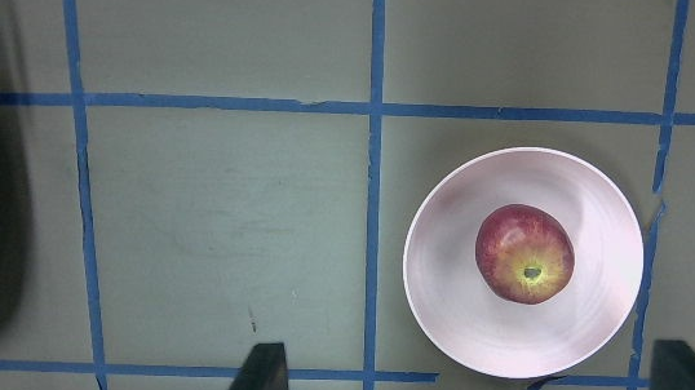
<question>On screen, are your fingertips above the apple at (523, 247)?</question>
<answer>No.</answer>
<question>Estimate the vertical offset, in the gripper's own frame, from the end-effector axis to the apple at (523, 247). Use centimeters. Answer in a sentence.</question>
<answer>The up/down move of the end effector in its own frame that lines it up with the apple at (523, 247) is 4.5 cm down.</answer>
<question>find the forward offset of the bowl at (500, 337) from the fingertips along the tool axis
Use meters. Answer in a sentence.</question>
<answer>Measured along the approach axis, the fingertips are short of the bowl at (500, 337) by 0.341 m.</answer>
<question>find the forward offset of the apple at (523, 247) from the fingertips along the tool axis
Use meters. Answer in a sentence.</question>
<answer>Measured along the approach axis, the fingertips are short of the apple at (523, 247) by 0.275 m.</answer>
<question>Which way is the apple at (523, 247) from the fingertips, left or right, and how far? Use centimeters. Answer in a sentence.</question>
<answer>For the fingers to line up with the apple at (523, 247), the hand should shift 5.4 cm right.</answer>
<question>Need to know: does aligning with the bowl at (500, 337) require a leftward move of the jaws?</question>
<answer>no</answer>
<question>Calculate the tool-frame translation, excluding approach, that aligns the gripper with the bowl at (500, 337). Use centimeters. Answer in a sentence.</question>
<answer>Aligning the claw with the bowl at (500, 337) in the tool frame takes 4.7 cm right and 14.4 cm down.</answer>
